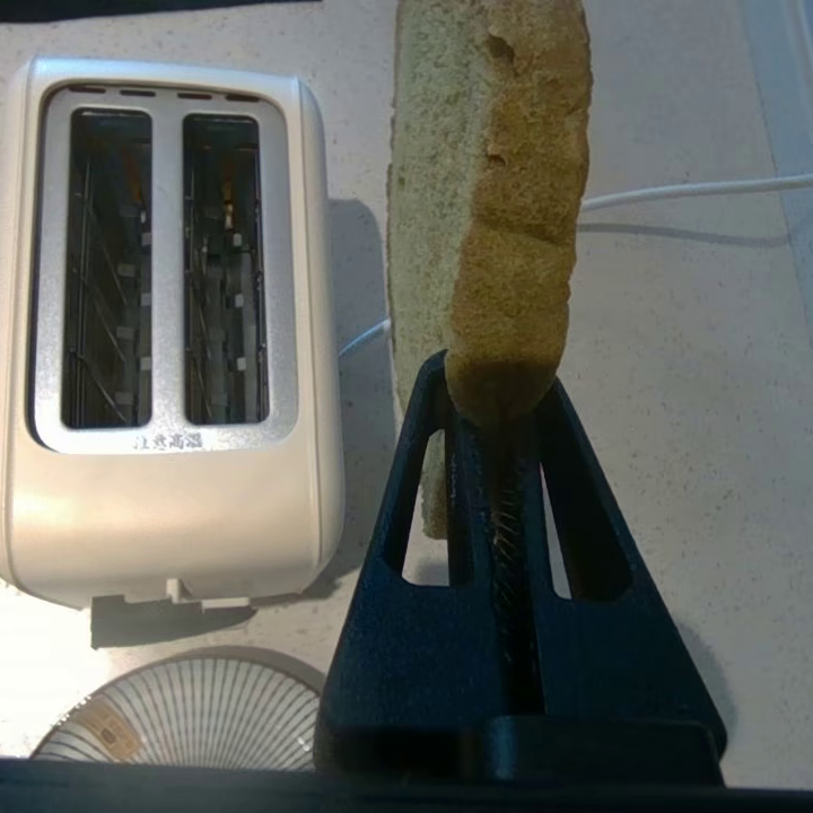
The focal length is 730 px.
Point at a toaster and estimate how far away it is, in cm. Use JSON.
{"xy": [163, 483], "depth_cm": 25.6}
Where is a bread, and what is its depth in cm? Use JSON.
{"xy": [483, 283], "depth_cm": 8.4}
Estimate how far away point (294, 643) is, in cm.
40.9
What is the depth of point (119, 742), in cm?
36.9
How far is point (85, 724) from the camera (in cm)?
36.1
